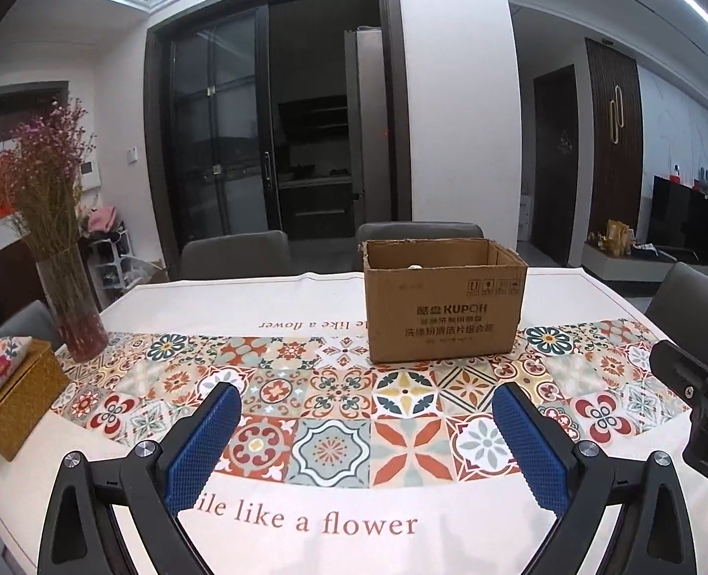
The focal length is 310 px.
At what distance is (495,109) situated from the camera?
48.47 inches

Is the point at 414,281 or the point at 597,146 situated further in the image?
the point at 597,146

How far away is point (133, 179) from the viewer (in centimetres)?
153.4

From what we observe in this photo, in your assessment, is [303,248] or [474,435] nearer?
[474,435]

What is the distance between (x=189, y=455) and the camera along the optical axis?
0.225 ft

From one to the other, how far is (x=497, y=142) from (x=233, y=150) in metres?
1.442

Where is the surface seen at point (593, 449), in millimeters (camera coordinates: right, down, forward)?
(67, 45, 57)

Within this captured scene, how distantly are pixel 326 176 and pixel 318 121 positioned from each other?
2.283 ft

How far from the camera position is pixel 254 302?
691mm

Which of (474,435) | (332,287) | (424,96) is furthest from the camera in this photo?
(424,96)

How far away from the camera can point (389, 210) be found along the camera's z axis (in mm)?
1672

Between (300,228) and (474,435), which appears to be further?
(300,228)

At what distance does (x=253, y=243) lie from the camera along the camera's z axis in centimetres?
85.0

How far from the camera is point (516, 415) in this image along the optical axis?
0.085 m

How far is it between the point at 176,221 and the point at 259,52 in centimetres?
118.5

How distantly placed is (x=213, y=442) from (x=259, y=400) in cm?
34.5

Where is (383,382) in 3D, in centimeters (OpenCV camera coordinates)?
(4.1, 13.5, 42.0)

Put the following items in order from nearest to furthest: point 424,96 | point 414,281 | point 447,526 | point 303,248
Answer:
point 447,526 < point 414,281 < point 424,96 < point 303,248

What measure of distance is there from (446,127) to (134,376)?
1.546 m

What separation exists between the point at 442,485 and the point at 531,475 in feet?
0.799

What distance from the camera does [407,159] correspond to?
140.8cm

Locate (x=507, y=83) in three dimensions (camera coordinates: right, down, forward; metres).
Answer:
(0.763, -1.053, 1.156)

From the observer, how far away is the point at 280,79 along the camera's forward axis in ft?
9.707
